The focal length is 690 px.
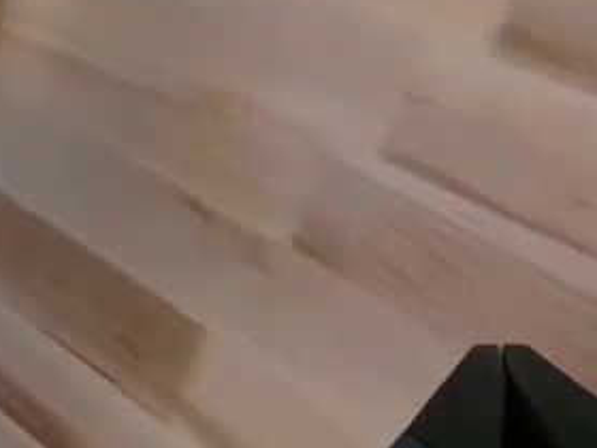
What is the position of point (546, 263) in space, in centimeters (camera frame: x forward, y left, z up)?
(21.1, -7.9, -1.2)

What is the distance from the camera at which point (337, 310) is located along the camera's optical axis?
0.832 ft

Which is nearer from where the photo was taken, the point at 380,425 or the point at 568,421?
the point at 568,421

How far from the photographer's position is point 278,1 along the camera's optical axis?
0.285 m

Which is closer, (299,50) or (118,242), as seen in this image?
(299,50)

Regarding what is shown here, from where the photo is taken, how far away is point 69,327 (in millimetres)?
332

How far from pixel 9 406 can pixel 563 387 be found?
318 mm

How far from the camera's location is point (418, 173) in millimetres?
241

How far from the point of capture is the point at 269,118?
11.07 inches

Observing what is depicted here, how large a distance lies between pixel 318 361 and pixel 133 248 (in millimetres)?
104

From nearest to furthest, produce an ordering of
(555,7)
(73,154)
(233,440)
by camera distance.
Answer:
(555,7) → (233,440) → (73,154)

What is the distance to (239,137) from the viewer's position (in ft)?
0.946

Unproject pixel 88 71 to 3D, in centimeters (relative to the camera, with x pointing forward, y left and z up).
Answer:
(34.3, 9.2, 6.8)

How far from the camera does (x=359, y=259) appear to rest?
0.251 meters

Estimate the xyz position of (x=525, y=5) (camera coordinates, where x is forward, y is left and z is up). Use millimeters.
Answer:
(225, -75, 73)

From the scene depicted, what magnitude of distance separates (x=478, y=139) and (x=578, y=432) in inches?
6.72

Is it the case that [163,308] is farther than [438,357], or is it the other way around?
[163,308]

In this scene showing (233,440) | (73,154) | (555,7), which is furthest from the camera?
(73,154)

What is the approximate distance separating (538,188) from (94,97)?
0.211 metres

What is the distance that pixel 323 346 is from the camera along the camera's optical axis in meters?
0.256

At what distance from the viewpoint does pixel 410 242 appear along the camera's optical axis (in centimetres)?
24.0

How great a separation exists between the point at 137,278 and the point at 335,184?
0.102 metres

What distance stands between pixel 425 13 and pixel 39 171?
201 millimetres
